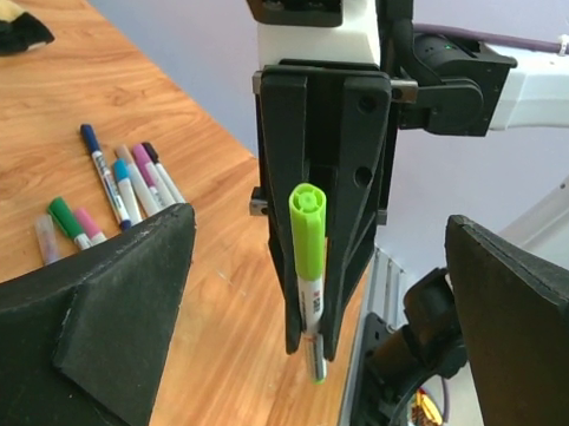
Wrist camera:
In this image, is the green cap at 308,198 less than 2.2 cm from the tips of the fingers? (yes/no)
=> yes
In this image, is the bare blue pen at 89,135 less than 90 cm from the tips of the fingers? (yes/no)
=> yes
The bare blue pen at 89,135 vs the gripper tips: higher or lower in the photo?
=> higher
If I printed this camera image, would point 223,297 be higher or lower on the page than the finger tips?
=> lower
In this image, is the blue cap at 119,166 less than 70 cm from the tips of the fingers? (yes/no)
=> yes
